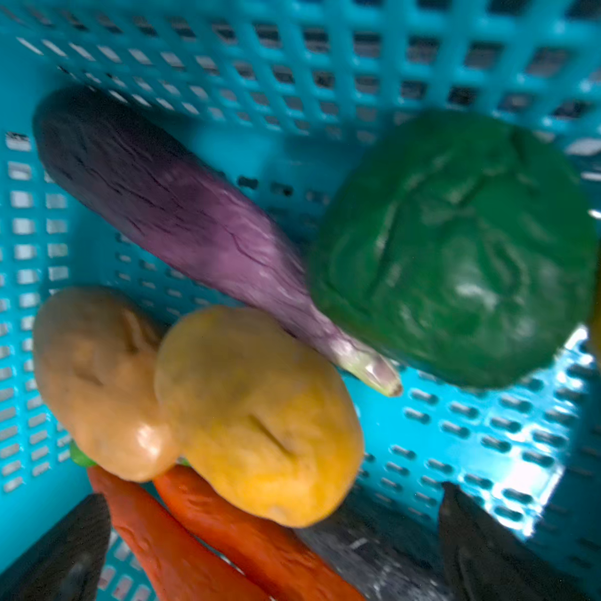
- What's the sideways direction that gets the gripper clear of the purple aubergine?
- Right
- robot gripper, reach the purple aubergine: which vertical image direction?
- Up
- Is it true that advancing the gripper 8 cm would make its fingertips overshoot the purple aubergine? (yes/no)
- Yes
